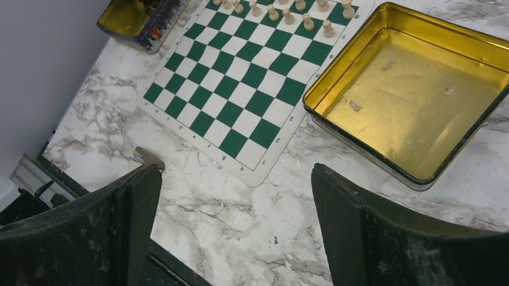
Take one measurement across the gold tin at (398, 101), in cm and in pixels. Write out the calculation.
Real span ≈ 17.9 cm
Edges: (358, 150), (462, 27)
Apparent span = √((462 − 358)² + (150 − 27)²) = 161 px
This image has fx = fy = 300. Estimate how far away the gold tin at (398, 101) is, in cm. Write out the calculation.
Depth = focal length × real span ÷ apparent span = 300 × 17.9 ÷ 161 = 33.4 cm
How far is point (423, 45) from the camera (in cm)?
37.9
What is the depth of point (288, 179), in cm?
40.0
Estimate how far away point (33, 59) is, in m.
0.653
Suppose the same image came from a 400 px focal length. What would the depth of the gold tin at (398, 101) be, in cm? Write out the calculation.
Depth = focal length × real span ÷ apparent span = 400 × 17.9 ÷ 161 = 44.5 cm
